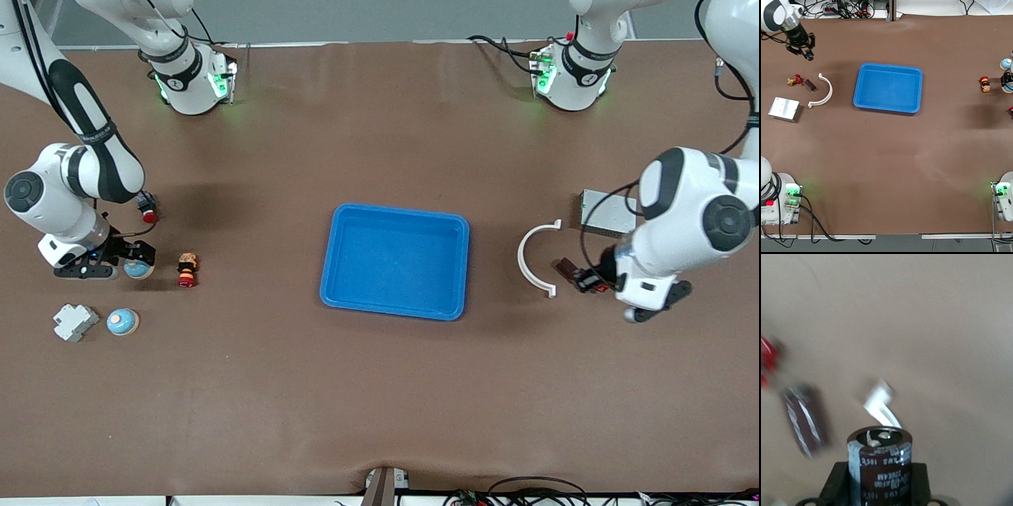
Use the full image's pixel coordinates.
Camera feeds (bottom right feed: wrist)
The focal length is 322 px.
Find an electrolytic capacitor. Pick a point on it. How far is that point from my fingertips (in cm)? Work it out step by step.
Where the fingertips would meet: pixel (879, 492), depth ≈ 16.4 cm
Electrolytic capacitor: pixel (878, 482), depth ≈ 13.8 cm
Forward = object depth − fingertip depth = 13.8 − 16.4 = -2.6 cm
Right of the fingertips ≈ 0.2 cm
Down from the fingertips ≈ -1.4 cm
Straight-line distance = √(forward² + right² + down²) = √((-2.6)² + 0.2² + (-1.4)²) = 3.0 cm
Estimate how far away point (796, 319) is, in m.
0.293
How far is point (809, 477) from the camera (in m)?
0.338
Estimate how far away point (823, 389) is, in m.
0.312
